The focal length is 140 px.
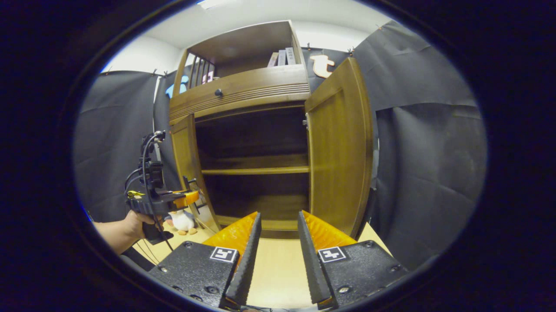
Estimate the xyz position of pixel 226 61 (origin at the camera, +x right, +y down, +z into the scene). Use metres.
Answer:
(-0.366, -0.777, 0.688)

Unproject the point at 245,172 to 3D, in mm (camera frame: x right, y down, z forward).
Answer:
(-109, 48, 444)

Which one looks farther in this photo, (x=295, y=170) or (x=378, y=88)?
(x=378, y=88)

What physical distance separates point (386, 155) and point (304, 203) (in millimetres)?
722

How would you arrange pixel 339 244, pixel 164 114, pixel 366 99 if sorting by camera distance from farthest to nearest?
pixel 164 114 → pixel 366 99 → pixel 339 244

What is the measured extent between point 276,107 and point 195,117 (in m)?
0.30

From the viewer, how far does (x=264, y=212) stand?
1.995 ft

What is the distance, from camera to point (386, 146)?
2.574 ft

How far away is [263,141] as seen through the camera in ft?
2.37

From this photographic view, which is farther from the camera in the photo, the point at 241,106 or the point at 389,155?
the point at 389,155

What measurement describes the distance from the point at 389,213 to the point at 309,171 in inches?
33.47

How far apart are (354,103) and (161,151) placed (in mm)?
1301

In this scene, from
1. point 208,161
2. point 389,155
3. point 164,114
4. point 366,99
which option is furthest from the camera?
point 164,114

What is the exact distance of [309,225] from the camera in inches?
4.38

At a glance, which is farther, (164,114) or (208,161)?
(164,114)

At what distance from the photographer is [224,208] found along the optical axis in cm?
65.1

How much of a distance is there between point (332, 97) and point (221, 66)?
0.97 meters

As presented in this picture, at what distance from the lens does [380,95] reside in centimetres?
66.0

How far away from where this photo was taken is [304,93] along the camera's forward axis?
360mm

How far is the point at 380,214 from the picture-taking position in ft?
2.66

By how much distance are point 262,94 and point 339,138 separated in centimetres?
30.7

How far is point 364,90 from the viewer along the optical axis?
0.319ft

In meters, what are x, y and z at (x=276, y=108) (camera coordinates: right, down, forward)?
(-0.008, -0.174, 0.398)
